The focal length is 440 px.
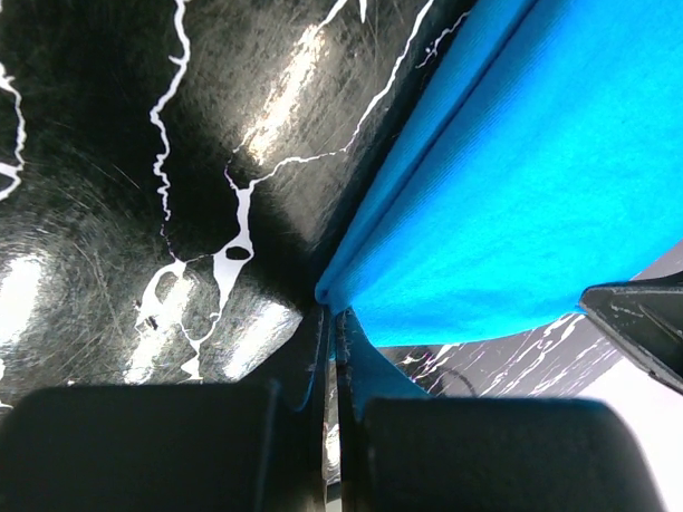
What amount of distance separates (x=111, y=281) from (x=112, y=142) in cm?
3.6

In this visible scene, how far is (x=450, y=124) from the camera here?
111 millimetres

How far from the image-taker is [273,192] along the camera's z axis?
10.6 centimetres

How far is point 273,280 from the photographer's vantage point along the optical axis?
0.423 ft

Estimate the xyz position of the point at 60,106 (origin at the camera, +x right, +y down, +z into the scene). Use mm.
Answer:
(-46, -25, 71)

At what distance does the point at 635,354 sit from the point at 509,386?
0.147m

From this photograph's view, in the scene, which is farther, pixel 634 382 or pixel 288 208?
pixel 634 382

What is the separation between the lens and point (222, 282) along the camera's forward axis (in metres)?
0.119

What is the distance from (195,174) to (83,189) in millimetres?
21

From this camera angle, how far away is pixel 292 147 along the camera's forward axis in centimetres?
9.9

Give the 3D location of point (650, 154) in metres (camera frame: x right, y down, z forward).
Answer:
(0.118, -0.039, 0.165)

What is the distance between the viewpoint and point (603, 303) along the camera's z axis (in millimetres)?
259

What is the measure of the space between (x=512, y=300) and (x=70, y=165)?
18.5cm

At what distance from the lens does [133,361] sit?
12.3 centimetres

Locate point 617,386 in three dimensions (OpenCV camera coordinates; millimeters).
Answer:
(451, 213, 703)

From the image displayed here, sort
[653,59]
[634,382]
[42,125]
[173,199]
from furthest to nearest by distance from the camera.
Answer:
[634,382] > [653,59] > [173,199] > [42,125]

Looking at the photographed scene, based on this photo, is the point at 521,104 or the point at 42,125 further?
the point at 521,104

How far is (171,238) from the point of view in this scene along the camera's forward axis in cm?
10.0

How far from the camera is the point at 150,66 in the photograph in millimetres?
74

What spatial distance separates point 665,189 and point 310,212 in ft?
0.569

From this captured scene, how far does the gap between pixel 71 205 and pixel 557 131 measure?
0.417 feet

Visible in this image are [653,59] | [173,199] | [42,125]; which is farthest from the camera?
[653,59]
